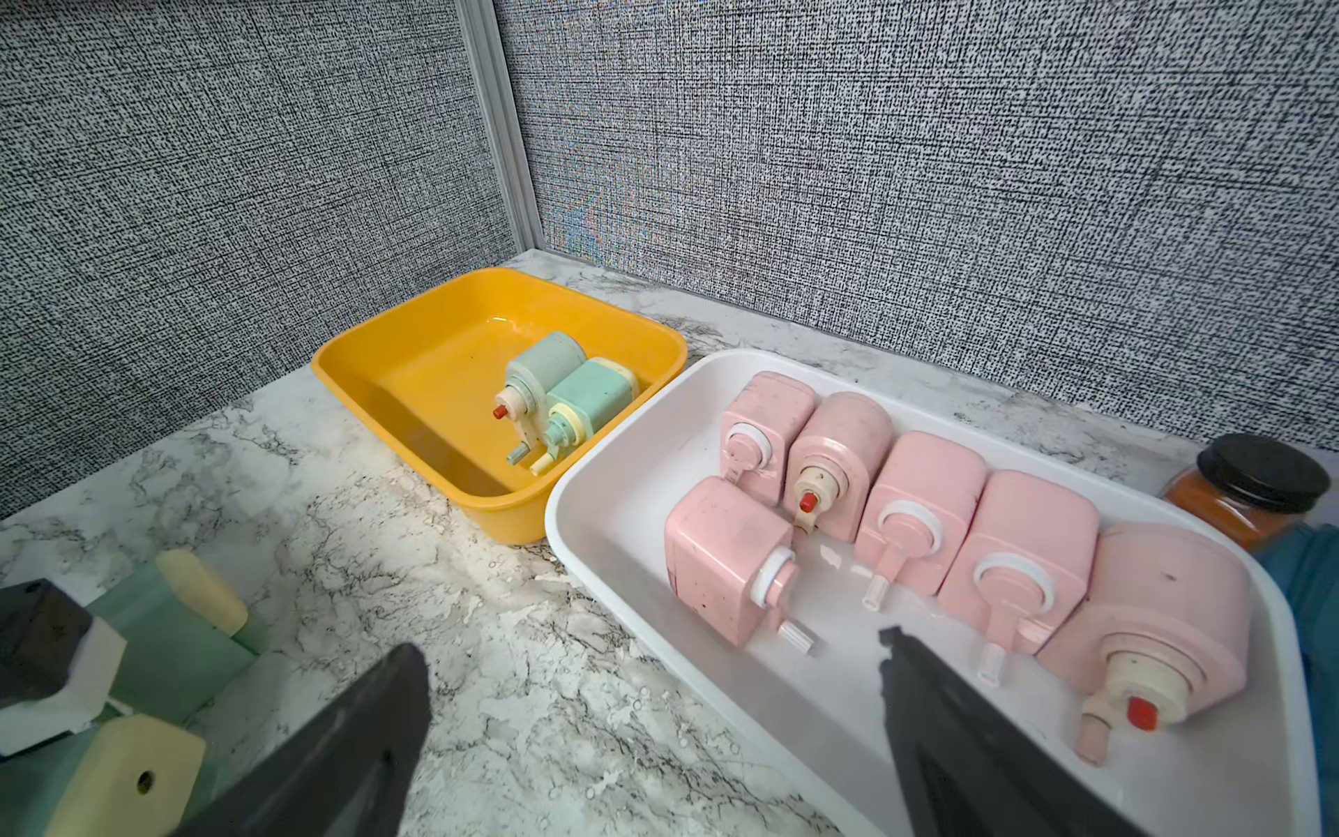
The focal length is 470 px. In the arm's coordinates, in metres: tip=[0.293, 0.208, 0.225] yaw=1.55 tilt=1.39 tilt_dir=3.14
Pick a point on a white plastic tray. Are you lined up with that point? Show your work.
White plastic tray: at (1192, 774)
Where the gripper would land if it went straight down: below the image
Error right in the image ~ 0.241 m
Error up in the image ~ 0.039 m
Image right, in the arm's axes = (cos(yaw), sin(yaw)) = (cos(1.55), sin(1.55)) = (0.021, 1.000)
Image up, in the arm's axes = (-sin(yaw), cos(yaw)) = (-1.000, 0.021)
Move = error right * image right + error up * image up = 0.241 * (0.021, 1.000) + 0.039 * (-1.000, 0.021) = (-0.034, 0.242) m
New position = tip + move = (0.293, 0.208) + (-0.034, 0.242) = (0.259, 0.450) m
Length of the move = sqrt((-0.034)**2 + 0.242**2) = 0.244 m
Lined up (within 0.02 m)? 0.244 >= 0.02, so no
